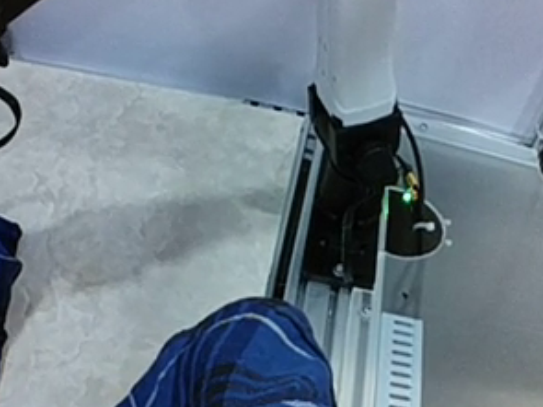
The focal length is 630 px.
Does the spot at 472,256 appear closer to the camera than the spot at 505,402 in this picture?
1) Yes
2) No
2) No
Can you tell how far the spot at 473,227 is from the camera?
1) 115.8 cm
2) 205.2 cm
3) 65.3 cm
3) 65.3 cm
So is the spot at 256,81 further from the camera than 30 cm, would you say?
1) No
2) Yes
2) Yes
how far away is the spot at 361,185 from the camera in this shot
1) 56.1 cm
2) 26.1 cm
1) 56.1 cm
